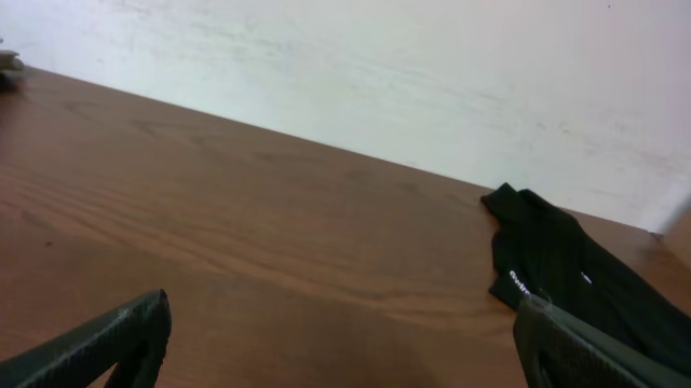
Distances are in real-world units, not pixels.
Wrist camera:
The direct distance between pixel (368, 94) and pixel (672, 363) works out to 488 millimetres.
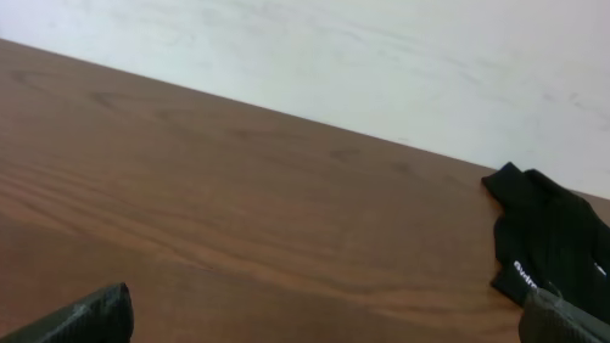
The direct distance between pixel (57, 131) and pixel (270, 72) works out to 288 millimetres.
